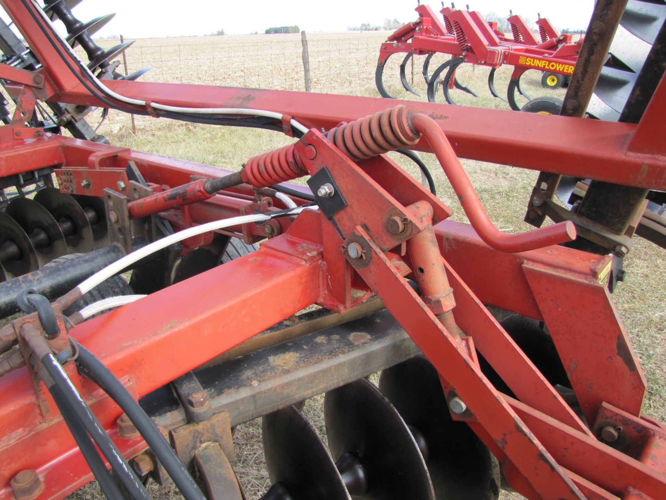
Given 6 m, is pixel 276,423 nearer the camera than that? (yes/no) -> yes
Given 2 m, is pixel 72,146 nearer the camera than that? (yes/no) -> no
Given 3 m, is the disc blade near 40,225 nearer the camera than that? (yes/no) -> no
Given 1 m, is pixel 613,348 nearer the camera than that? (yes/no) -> no
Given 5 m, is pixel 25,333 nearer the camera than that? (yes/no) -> yes
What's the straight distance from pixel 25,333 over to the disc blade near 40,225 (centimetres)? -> 227.1 cm
